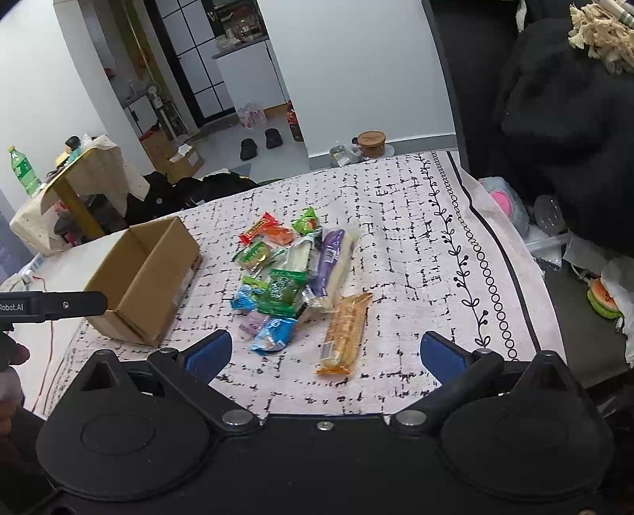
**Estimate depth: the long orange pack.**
Estimated at 31.0 centimeters.

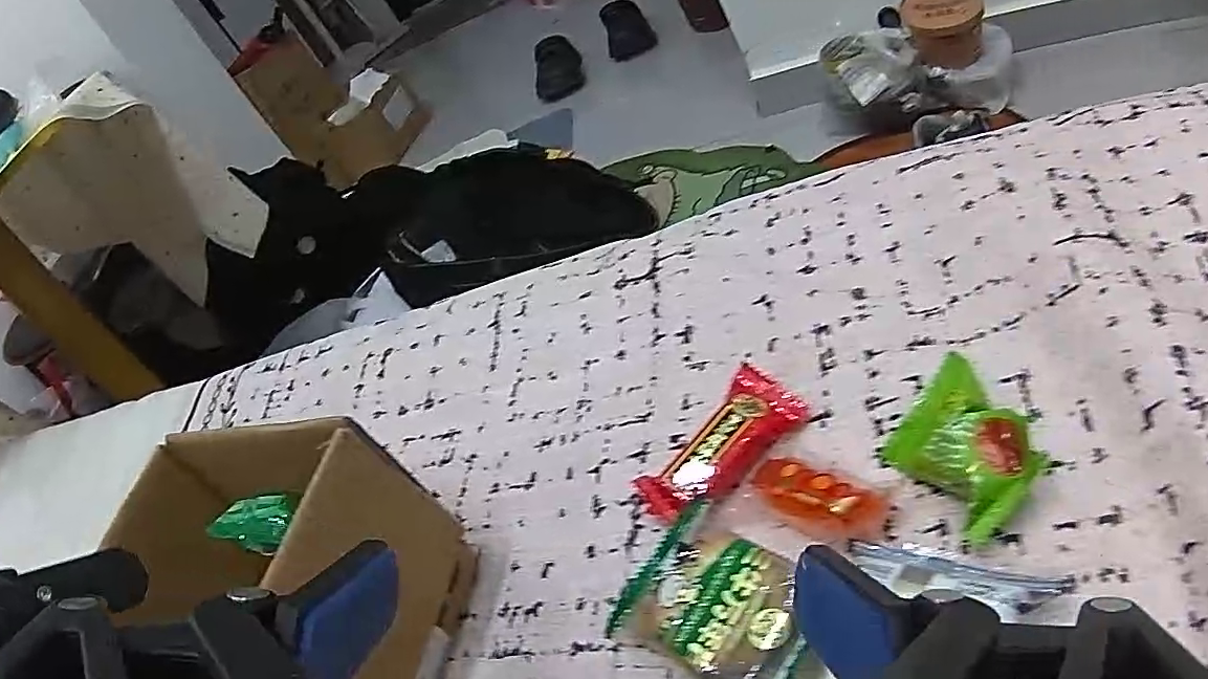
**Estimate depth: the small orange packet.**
Estimated at 25.4 centimeters.

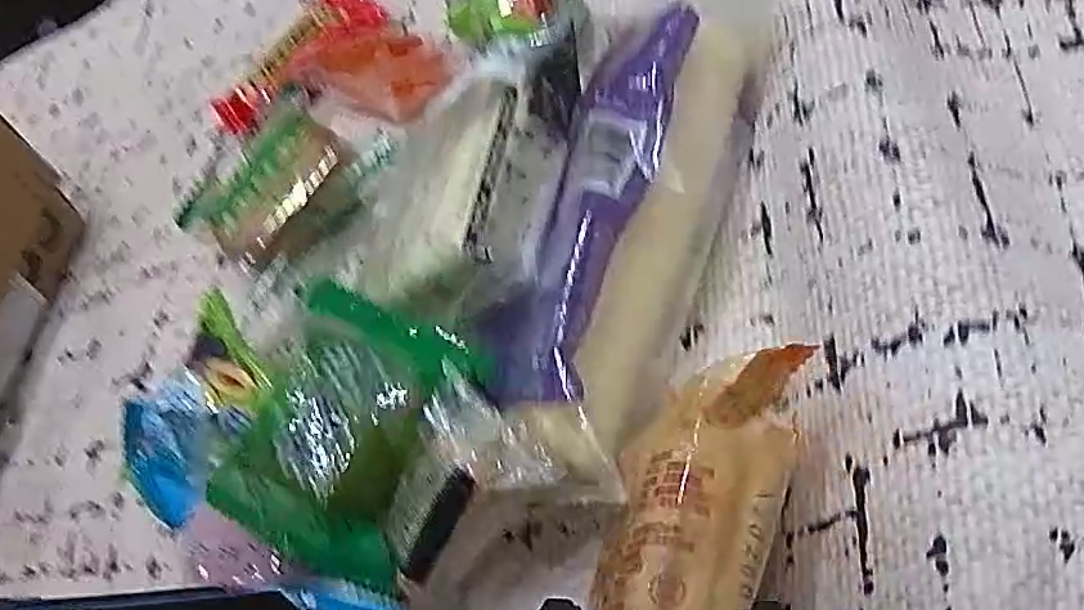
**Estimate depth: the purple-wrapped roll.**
Estimated at 20.4 centimeters.

